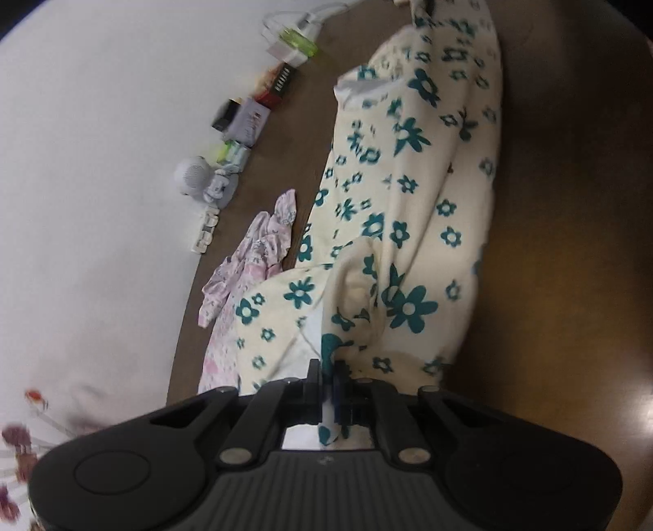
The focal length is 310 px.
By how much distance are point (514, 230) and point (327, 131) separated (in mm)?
318

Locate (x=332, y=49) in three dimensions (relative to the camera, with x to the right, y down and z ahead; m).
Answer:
(0.023, -0.479, 0.475)

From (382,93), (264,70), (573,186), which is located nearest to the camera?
(573,186)

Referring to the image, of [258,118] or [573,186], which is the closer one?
[573,186]

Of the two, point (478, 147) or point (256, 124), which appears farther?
point (256, 124)

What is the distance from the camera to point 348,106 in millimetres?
327

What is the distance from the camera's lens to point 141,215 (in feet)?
1.69

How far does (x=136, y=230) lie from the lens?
1.683 ft

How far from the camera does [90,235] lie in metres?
0.45

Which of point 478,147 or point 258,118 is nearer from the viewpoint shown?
point 478,147

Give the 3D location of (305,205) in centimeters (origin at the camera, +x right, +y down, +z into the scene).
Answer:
(-2.0, -10.8, 38.9)

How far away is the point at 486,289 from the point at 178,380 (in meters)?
0.58

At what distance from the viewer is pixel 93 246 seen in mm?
460

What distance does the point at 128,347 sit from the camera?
0.53 metres

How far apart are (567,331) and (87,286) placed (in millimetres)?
683

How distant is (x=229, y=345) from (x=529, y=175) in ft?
1.18

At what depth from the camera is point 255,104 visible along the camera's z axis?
0.55 m

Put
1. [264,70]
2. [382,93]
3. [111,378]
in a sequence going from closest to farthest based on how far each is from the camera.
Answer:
[382,93] → [111,378] → [264,70]

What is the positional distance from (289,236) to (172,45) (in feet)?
1.81

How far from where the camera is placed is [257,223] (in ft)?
1.34

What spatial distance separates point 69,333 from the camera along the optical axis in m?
0.44

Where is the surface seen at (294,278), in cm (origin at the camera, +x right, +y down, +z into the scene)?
(-2.5, -0.9, 28.9)

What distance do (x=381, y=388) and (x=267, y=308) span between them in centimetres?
21.0
